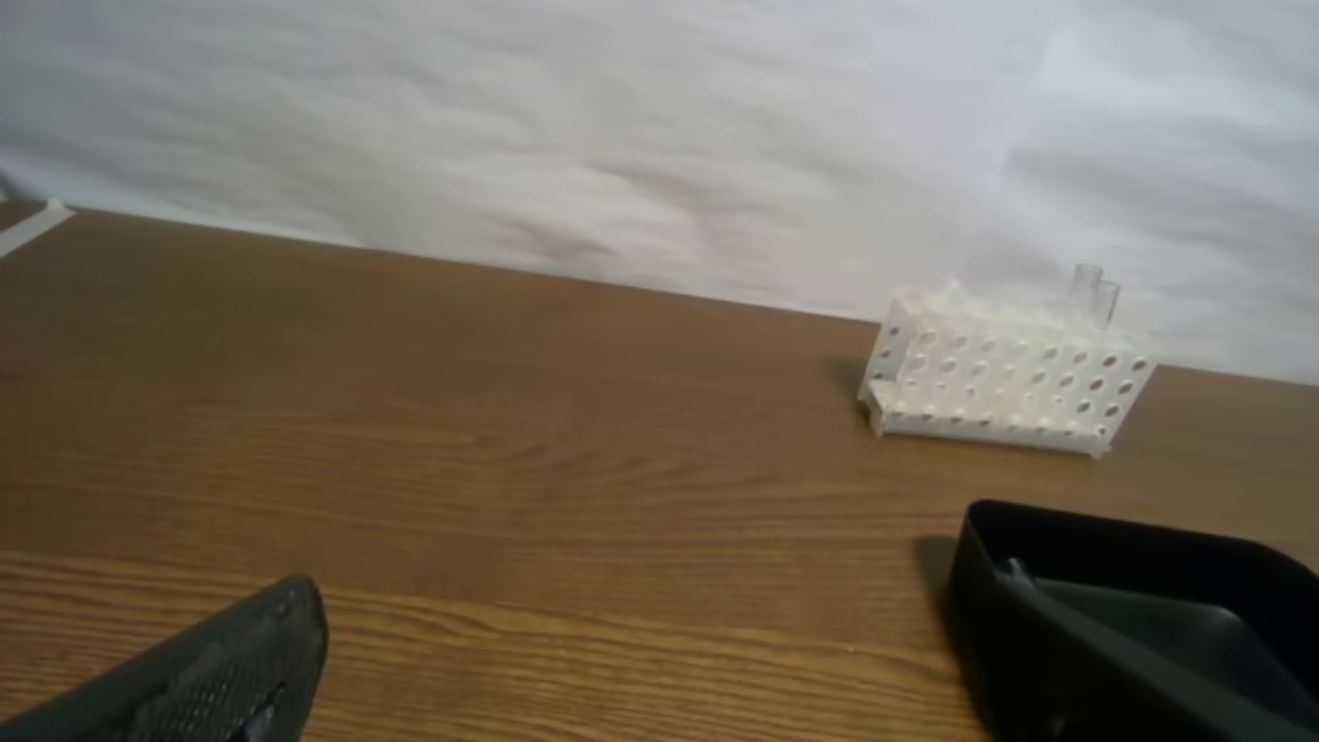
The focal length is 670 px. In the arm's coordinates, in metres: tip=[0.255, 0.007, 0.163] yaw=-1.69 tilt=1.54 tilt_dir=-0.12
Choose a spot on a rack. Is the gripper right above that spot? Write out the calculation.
Rack: pixel (1004, 369)
Going straight down, the gripper lands: below the picture
Offset right in the picture ≈ 0.244 m
Offset up in the picture ≈ 0.352 m
Picture right, in the arm's axes = (cos(yaw), sin(yaw)) = (cos(-1.69), sin(-1.69)) = (-0.119, -0.993)
Picture up, in the arm's axes = (-sin(yaw), cos(yaw)) = (0.993, -0.119)
Move = offset right * picture right + offset up * picture up = 0.244 * (-0.119, -0.993) + 0.352 * (0.993, -0.119) = (0.320, -0.284) m
New position = tip + move = (0.255, 0.007) + (0.320, -0.284) = (0.575, -0.277) m
Distance to move = sqrt(0.320^2 + (-0.284)^2) = 0.428 m
Lined up (within 0.02 m)? 0.428 >= 0.02, so no
